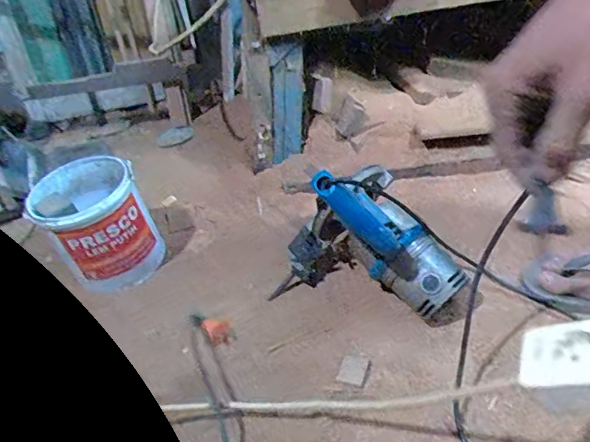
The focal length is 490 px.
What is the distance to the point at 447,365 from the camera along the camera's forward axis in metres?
0.680

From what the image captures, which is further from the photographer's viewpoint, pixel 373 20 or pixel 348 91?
pixel 348 91

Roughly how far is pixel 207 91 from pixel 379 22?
0.751 metres

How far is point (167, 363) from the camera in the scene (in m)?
0.771

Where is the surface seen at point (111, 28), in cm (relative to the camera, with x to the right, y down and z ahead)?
(-61.0, -63.9, 161.1)

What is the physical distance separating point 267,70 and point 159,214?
39.8 centimetres

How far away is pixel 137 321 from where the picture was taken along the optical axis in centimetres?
84.4

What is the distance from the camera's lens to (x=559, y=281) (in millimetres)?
736

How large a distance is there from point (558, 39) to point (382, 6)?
616mm

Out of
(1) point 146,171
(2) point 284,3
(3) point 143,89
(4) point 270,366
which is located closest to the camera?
(4) point 270,366

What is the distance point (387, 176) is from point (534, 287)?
0.284m

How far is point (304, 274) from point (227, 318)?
0.149 m

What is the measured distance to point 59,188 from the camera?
883mm

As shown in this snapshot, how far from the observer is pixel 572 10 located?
0.909 ft

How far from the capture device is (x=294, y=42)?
0.883 metres

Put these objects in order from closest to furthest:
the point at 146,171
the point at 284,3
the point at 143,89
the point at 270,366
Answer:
the point at 270,366
the point at 284,3
the point at 146,171
the point at 143,89

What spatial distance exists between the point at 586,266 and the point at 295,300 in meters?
0.458

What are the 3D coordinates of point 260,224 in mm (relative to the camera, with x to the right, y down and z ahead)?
(-71, 7, 993)

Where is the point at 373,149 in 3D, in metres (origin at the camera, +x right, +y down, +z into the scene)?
(0.157, -0.143, 0.972)

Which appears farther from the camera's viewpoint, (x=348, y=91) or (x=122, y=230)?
(x=348, y=91)

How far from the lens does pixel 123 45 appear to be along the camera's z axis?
5.661ft

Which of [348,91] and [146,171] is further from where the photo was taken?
[146,171]

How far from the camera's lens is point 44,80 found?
4.473 feet
